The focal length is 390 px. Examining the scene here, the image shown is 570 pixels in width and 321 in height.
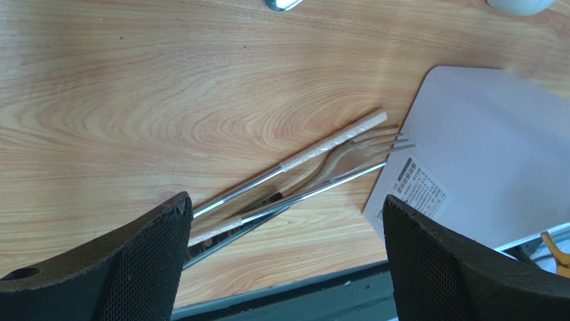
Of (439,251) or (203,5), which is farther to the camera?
(203,5)

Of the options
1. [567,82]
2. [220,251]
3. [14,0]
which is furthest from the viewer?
[567,82]

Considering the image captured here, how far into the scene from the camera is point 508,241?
217mm

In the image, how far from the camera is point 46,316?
6.1 centimetres

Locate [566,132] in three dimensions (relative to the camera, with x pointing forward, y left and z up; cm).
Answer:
(20.5, -15.1, 1.5)

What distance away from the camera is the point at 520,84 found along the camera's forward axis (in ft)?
0.881

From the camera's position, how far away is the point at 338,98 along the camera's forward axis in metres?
0.242

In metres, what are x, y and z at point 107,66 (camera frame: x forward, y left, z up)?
(0.168, 0.078, 0.041)

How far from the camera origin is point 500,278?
0.073 meters

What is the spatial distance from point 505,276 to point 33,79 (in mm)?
179

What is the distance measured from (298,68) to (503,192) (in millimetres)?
136

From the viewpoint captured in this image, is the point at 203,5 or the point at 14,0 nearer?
the point at 14,0

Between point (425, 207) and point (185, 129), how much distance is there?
17.1 centimetres

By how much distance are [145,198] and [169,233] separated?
0.110m

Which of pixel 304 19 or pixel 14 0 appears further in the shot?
pixel 304 19

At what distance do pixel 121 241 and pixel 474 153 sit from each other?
0.210m

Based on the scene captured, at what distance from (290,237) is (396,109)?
129 mm

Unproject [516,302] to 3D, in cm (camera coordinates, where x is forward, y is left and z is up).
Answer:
(6.2, -3.7, -2.3)

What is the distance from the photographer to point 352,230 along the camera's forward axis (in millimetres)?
349

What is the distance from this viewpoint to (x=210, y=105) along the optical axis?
0.204m

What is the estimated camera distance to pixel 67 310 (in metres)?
0.066

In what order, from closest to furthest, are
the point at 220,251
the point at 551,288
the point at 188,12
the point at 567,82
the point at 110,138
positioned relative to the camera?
the point at 551,288
the point at 188,12
the point at 110,138
the point at 220,251
the point at 567,82

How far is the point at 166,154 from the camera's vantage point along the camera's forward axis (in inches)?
8.28
